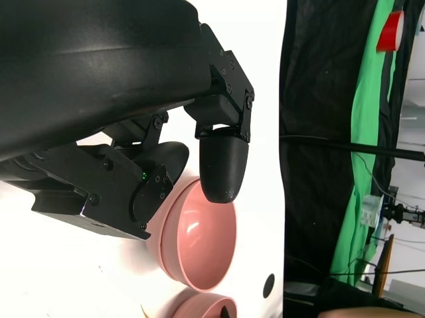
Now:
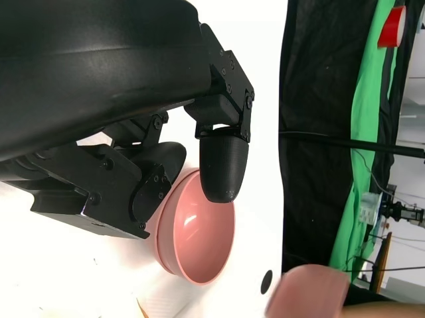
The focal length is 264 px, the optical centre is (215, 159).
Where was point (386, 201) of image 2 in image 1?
[388, 203]
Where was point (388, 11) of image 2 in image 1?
[387, 16]
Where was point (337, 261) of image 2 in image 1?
[339, 264]
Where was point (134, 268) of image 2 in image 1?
[137, 274]
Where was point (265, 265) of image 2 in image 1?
[267, 269]
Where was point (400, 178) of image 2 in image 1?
[401, 179]
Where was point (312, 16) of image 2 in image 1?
[311, 21]
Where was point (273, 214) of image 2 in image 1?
[274, 218]
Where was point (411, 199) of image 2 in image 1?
[413, 200]
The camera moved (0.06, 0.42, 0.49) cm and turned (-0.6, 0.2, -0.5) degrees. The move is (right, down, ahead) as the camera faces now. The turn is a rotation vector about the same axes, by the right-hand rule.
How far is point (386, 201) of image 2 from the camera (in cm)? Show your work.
In image 1: (388, 203)
Lens distortion: small
With the camera's turn undone = (388, 203) rotated by (0.6, -0.2, 0.5) degrees = (386, 202)
Disparity in y = 202 - 201 = 1 px, too small to triangulate
Depth ≈ 122.6 cm
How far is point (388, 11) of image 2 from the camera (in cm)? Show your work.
In image 1: (387, 16)
Lens distortion: small
With the camera's turn undone = (387, 16) rotated by (0.6, -0.2, 0.5) degrees = (388, 14)
Disparity in y = 14 - 11 = 3 px, too small to triangulate
Depth ≈ 69.2 cm
